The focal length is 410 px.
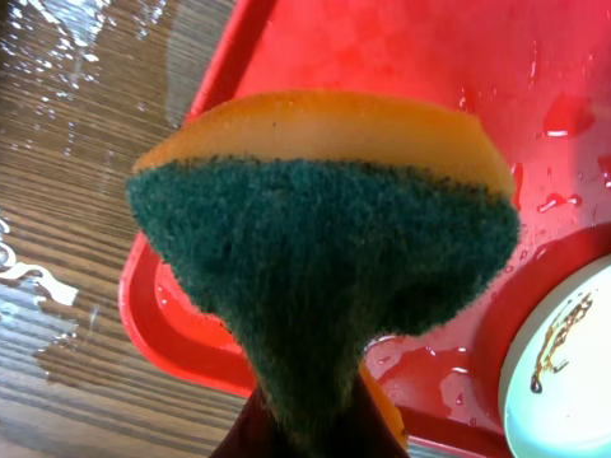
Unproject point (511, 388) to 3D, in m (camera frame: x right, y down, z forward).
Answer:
(0.131, 0.102, 0.258)

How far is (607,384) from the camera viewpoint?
28.5cm

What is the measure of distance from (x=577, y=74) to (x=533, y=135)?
37 millimetres

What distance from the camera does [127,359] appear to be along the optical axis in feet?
0.725

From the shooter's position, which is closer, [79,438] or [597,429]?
[79,438]

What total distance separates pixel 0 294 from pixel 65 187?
6.3 cm

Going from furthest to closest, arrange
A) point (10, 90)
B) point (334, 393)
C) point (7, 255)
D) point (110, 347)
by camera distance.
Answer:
point (110, 347)
point (7, 255)
point (10, 90)
point (334, 393)

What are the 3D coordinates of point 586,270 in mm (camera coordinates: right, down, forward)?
(174, 26, 250)

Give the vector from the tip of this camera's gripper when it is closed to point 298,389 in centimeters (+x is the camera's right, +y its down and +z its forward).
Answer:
(-0.2, -1.0, -3.3)

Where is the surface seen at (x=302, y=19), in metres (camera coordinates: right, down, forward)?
(-0.001, -0.092, 0.181)

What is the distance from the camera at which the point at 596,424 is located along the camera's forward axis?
294mm

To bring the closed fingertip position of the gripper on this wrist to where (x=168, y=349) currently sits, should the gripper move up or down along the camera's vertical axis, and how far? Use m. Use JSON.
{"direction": "down", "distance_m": 0.027}

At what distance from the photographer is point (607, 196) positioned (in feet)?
0.781

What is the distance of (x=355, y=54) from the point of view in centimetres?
18.9

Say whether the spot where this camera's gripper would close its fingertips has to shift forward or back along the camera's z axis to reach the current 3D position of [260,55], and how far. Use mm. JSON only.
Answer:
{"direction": "forward", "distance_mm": 88}

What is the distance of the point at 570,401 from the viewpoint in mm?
284

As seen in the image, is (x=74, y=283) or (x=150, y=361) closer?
(x=74, y=283)

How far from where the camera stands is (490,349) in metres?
0.260

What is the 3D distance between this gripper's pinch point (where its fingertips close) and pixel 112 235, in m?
0.143

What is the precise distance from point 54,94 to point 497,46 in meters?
0.204

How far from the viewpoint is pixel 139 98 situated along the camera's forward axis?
0.182m

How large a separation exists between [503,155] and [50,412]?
28.1 cm

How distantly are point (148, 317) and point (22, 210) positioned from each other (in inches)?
2.94

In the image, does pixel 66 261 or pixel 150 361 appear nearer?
pixel 66 261

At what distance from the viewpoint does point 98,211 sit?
0.194 metres

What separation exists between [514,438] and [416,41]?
260mm

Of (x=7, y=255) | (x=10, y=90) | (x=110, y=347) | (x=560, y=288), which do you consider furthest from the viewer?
(x=560, y=288)
